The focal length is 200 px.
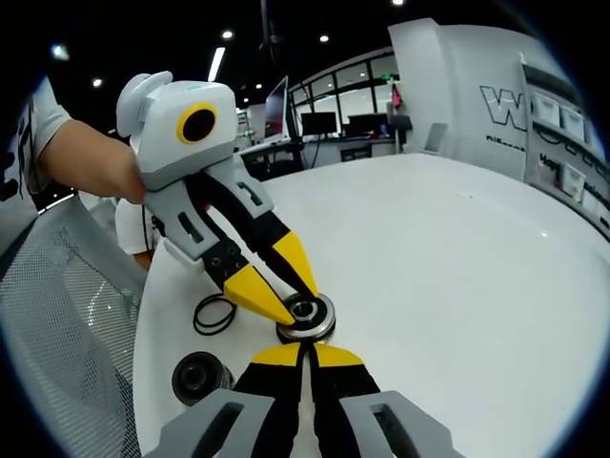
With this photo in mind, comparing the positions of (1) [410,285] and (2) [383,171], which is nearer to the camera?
(1) [410,285]

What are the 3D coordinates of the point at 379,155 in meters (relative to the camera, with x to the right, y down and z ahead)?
(0.823, -0.993, 2.013)

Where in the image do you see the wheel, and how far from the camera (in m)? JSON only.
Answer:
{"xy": [319, 320], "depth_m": 0.124}

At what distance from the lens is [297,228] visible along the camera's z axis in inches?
11.13

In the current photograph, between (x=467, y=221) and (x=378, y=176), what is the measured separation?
0.950 feet

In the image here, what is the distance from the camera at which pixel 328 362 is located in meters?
0.080

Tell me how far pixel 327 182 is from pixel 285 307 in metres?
0.404

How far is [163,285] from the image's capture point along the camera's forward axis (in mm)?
206

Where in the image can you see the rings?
[214, 313]

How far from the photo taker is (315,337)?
0.386ft

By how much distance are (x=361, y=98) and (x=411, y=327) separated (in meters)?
3.875

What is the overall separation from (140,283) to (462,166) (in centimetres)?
105.3

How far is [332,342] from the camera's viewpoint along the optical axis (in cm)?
12.8

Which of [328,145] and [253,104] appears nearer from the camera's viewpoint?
[328,145]

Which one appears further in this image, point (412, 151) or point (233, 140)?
point (412, 151)

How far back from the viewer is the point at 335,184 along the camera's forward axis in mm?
450

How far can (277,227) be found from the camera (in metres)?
0.140

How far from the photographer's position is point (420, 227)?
0.241 meters

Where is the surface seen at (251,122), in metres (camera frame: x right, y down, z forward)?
(-1.265, -2.745, 3.879)
